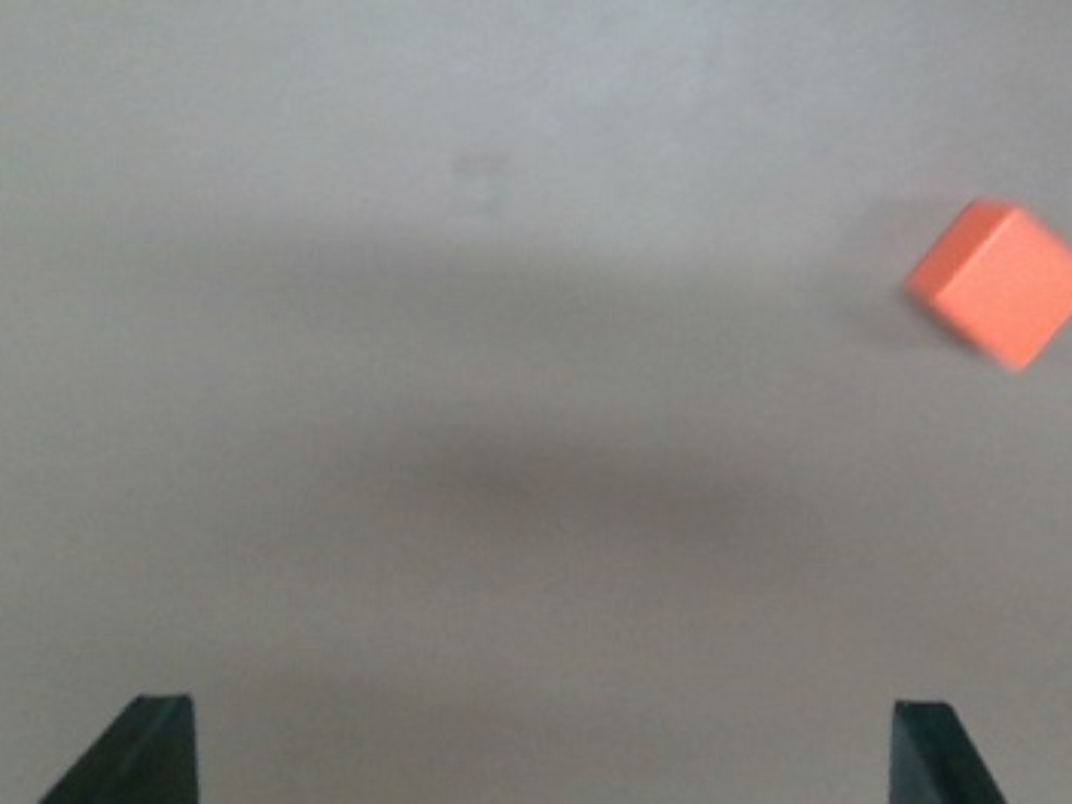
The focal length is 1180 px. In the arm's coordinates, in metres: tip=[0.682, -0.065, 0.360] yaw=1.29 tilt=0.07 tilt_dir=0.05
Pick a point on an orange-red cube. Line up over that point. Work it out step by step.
Orange-red cube: at (1000, 284)
Spot straight below the gripper: (579, 292)
Error right in the picture ≈ 0.175 m
Error up in the picture ≈ 0.006 m
Picture right, in the arm's axes = (cos(yaw), sin(yaw)) = (cos(1.29), sin(1.29)) = (0.277, 0.961)
Picture up, in the arm's axes = (-sin(yaw), cos(yaw)) = (-0.961, 0.277)
Move = error right × picture right + error up × picture up = 0.175 × (0.277, 0.961) + 0.006 × (-0.961, 0.277) = (0.043, 0.170) m
Goal = tip + move = (0.682, -0.065) + (0.043, 0.170) = (0.725, 0.105) m
Distance to move = √(0.043² + 0.170²) = 0.175 m
Lined up before the move (within 0.02 m)? 0.175 ≥ 0.02, so no
